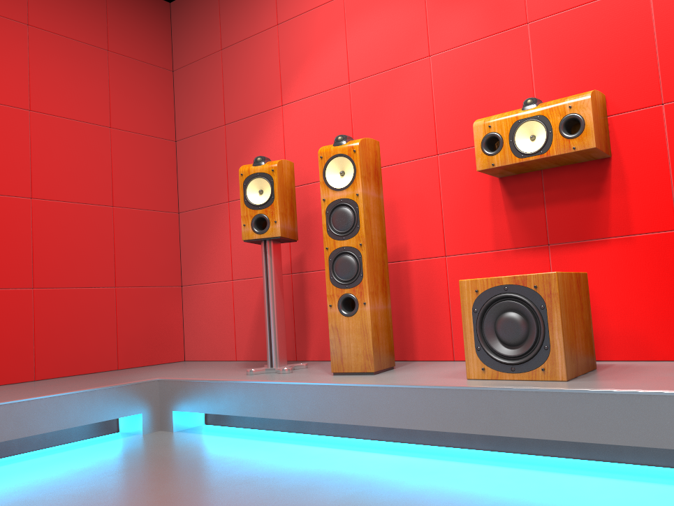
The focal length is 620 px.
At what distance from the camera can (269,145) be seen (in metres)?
3.73

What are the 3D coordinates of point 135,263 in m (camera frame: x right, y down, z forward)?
(-1.27, 0.06, 3.94)

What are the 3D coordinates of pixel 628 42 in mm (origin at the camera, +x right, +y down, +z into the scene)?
(1184, -853, 2502)

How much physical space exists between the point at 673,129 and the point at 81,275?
3127 millimetres

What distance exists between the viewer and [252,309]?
3.78 meters

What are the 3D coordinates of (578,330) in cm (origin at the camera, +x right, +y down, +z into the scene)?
(85, 27, 216)

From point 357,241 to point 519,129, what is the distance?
810 millimetres

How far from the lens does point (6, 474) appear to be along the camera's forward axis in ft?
7.61

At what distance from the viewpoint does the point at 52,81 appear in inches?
143

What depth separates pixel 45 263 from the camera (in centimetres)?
348

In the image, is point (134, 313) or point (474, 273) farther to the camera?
point (134, 313)

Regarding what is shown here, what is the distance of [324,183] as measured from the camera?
2.73 metres

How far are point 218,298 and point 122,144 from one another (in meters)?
1.15

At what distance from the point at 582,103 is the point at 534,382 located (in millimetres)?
1103

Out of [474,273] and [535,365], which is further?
[474,273]

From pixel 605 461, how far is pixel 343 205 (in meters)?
1.40

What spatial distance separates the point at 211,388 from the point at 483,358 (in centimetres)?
127

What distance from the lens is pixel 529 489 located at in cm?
172

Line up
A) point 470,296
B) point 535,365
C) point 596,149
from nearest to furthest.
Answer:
point 535,365 → point 470,296 → point 596,149

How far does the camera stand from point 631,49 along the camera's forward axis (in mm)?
2493

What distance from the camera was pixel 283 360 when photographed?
3.04m

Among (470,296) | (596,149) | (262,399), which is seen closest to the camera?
(470,296)

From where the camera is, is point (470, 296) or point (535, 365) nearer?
point (535, 365)
